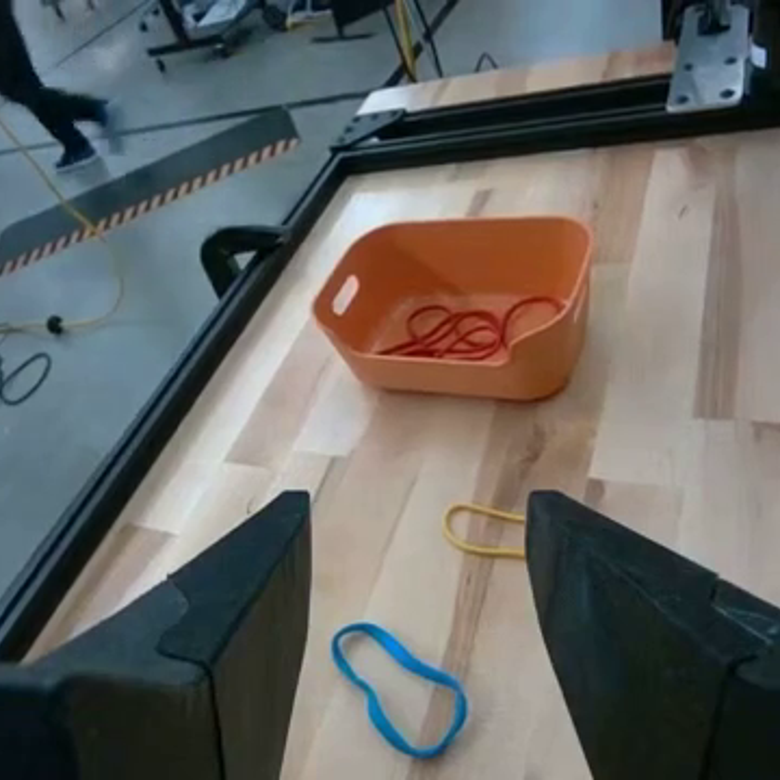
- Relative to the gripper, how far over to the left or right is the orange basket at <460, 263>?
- About 2.2 inches to the right.
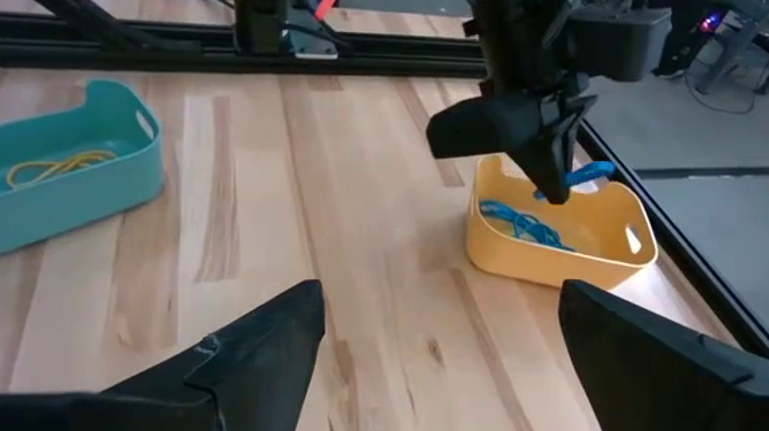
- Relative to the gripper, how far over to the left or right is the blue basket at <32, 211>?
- About 10.3 inches to the left.
